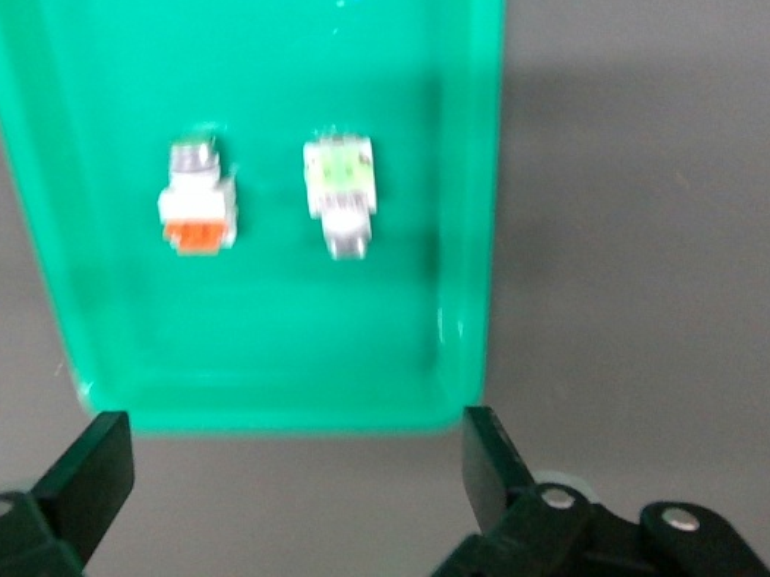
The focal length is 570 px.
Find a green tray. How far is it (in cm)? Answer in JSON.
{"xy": [270, 12], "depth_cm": 29.9}
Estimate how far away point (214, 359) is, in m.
0.394
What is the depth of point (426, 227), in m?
0.345
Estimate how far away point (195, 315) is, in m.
0.379
